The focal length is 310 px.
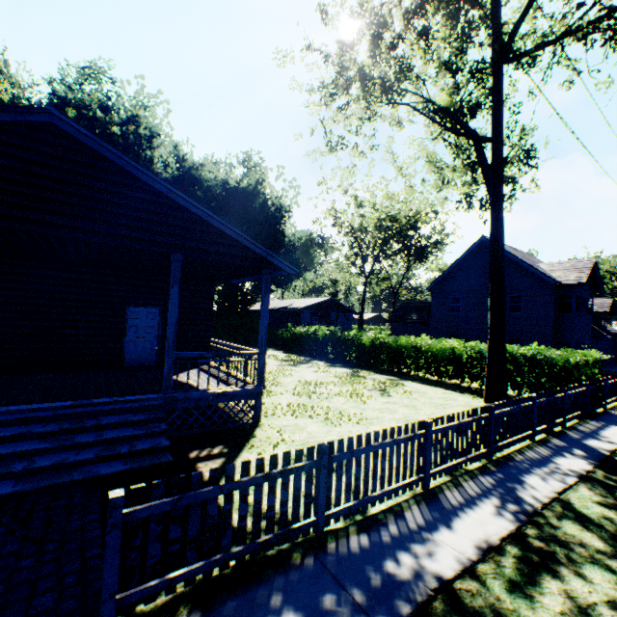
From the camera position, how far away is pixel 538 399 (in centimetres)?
902

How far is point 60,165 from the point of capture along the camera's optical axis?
629 cm

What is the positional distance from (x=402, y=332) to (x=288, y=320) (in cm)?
1909

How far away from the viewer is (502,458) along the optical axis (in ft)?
23.4

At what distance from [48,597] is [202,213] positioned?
676 cm

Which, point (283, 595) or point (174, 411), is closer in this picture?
point (283, 595)

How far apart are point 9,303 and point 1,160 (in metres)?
5.69

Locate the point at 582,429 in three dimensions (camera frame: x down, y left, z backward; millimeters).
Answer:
(3799, -8613, -9688)

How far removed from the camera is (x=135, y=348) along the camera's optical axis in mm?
11453

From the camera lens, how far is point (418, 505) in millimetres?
5094

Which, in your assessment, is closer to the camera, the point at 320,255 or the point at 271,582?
the point at 271,582

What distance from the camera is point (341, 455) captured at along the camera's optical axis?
4590 millimetres

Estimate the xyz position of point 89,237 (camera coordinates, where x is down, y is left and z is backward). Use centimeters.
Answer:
(-151, 467, -656)

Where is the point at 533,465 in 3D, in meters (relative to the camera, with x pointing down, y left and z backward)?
(3.50, -5.03, -6.89)

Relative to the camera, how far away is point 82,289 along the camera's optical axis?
1053 centimetres

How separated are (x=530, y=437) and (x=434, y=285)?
79.8 ft

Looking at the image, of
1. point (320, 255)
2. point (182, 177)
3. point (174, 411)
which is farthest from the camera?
point (320, 255)

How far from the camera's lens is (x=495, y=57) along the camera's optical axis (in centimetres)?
1103

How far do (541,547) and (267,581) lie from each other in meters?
3.77

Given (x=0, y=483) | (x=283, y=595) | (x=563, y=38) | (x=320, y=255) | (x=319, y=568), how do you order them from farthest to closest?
(x=320, y=255) → (x=563, y=38) → (x=0, y=483) → (x=319, y=568) → (x=283, y=595)

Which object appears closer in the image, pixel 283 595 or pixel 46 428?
pixel 283 595

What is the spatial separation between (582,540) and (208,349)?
11.9 m

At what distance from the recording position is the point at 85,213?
6.52 metres
